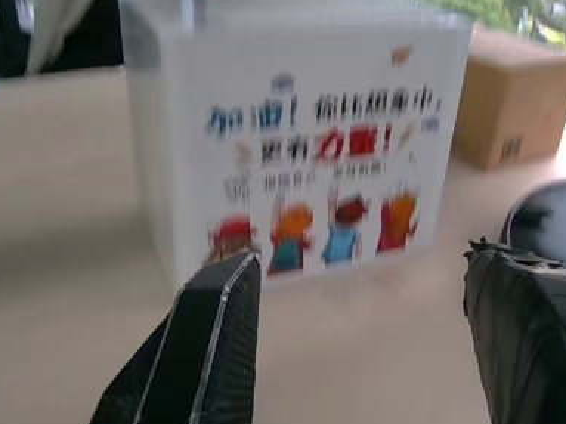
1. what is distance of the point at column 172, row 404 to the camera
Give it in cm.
6.3 cm.
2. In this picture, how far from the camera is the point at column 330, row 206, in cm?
29.3 cm.
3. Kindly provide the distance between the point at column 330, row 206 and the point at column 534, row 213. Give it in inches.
6.1 in.
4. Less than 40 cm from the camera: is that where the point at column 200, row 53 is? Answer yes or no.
Yes.
